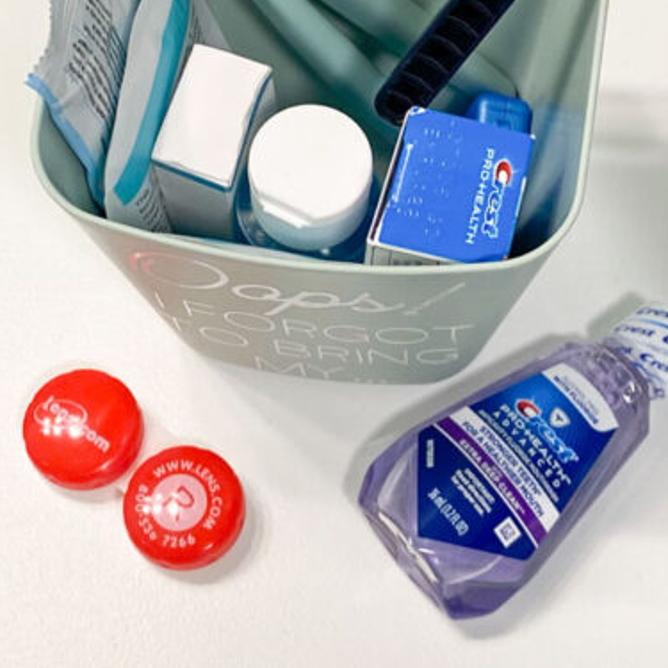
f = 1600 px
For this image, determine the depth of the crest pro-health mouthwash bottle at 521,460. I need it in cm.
Roughly 38.8 cm
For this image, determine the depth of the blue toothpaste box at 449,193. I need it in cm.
Roughly 35.1 cm
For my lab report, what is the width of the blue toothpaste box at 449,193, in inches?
Roughly 1.3 in
